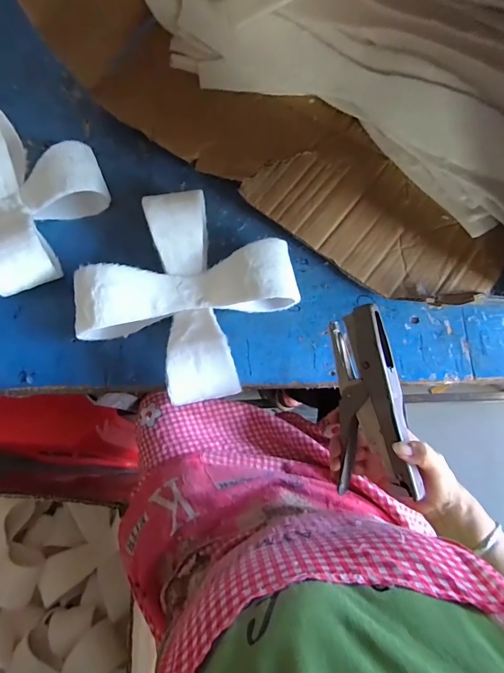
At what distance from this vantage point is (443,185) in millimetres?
530

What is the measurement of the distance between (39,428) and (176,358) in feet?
1.299

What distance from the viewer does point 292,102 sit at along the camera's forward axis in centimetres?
58.2

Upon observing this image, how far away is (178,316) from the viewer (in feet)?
1.520

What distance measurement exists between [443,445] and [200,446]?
1.107m

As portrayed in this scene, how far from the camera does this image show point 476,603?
0.235m

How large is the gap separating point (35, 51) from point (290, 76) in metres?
0.433

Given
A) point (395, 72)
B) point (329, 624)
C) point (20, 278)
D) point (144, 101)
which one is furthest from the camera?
point (144, 101)

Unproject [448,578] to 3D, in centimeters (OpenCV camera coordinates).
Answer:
(13.2, 16.3, 25.3)

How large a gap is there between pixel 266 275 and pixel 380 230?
0.193 metres

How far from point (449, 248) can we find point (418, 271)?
0.210ft

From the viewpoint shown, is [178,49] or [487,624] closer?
[487,624]

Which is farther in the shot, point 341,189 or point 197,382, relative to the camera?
point 341,189

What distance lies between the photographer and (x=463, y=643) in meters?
0.212

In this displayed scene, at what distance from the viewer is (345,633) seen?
0.216m

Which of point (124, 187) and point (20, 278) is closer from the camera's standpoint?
point (20, 278)

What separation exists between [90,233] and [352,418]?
42.4 centimetres

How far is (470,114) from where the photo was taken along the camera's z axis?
19.44 inches

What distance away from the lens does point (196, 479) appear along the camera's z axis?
49.2 cm

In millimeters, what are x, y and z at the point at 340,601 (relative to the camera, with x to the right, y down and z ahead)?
(56, 167, 237)

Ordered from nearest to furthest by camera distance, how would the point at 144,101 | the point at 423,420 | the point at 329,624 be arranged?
the point at 329,624 → the point at 144,101 → the point at 423,420

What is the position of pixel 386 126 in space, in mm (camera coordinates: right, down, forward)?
(194, -303, 543)

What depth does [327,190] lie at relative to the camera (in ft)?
1.736
